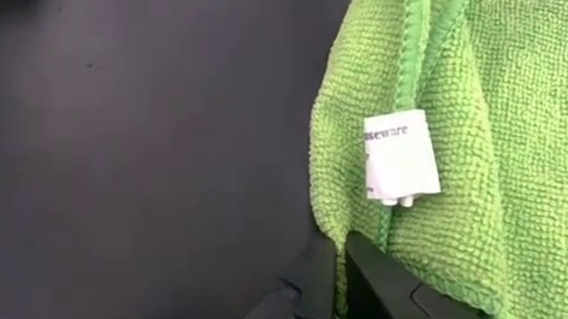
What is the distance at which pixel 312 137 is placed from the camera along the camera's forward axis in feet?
0.386

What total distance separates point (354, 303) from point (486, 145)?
0.185ft

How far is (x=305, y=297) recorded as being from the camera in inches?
2.59

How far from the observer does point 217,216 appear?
0.120 meters

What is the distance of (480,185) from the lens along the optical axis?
9.9 cm

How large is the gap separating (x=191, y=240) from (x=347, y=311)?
52 millimetres

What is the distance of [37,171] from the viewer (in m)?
0.131

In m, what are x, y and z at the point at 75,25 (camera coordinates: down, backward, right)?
(-0.050, -0.153, -0.078)

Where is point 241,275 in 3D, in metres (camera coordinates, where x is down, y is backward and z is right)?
(0.034, -0.112, -0.012)

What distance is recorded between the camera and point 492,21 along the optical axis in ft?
0.439

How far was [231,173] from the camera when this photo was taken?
0.409 ft

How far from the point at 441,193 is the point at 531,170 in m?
0.035

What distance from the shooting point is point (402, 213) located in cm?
10.4

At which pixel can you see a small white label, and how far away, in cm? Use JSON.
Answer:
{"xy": [400, 159], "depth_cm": 10.0}

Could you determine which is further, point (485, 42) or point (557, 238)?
point (485, 42)

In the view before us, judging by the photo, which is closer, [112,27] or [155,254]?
[155,254]

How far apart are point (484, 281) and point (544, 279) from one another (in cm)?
2.4
